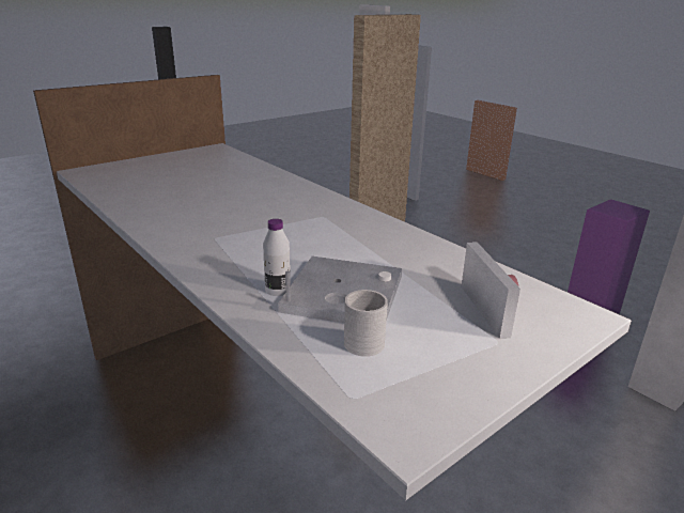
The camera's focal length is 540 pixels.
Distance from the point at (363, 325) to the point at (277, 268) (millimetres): 256
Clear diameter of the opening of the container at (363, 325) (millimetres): 65
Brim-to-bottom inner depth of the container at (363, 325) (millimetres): 87
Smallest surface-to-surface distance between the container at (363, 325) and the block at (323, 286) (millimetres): 18
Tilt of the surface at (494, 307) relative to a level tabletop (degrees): 90
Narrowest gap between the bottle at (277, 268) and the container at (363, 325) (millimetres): 191
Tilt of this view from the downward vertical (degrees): 63
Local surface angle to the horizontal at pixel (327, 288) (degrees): 2
